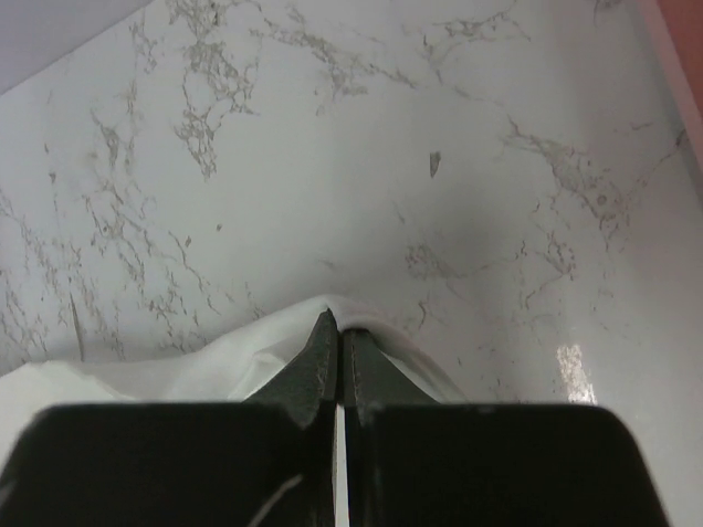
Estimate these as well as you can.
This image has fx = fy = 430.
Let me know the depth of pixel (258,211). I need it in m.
0.270 meters
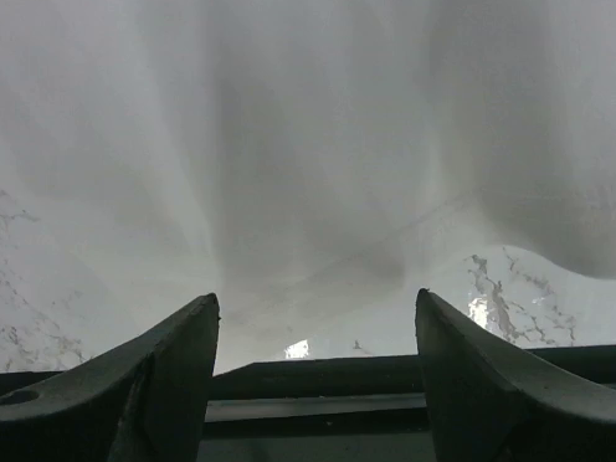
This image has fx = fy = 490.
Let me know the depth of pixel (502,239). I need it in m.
0.150 meters
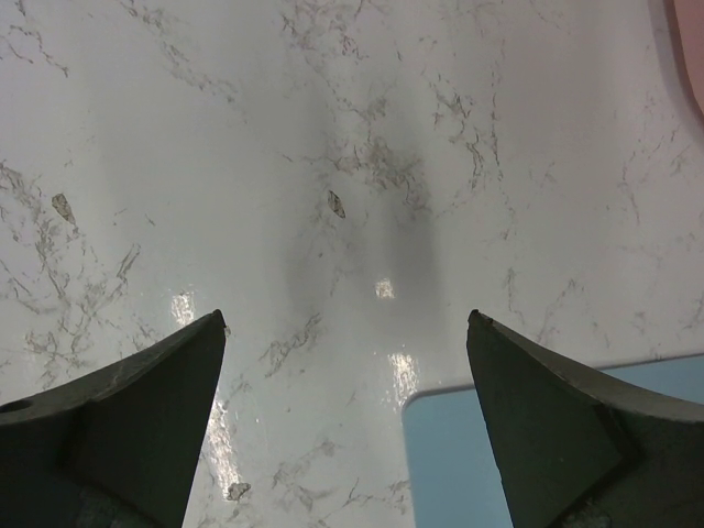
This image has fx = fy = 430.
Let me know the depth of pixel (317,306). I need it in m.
0.208 meters
